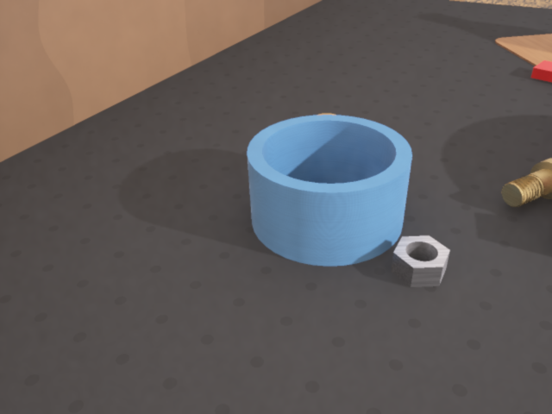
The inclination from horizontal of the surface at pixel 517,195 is 89°.
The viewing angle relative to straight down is 56°.
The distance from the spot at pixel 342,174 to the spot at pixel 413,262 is 3.9in.
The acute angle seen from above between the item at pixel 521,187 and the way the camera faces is 62°.
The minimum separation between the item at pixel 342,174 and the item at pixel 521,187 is 2.5in.
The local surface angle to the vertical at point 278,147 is 0°.
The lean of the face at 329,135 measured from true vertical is 0°.
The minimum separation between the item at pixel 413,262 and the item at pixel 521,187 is 2.8in.
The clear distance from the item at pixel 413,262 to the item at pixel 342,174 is 0.3in.
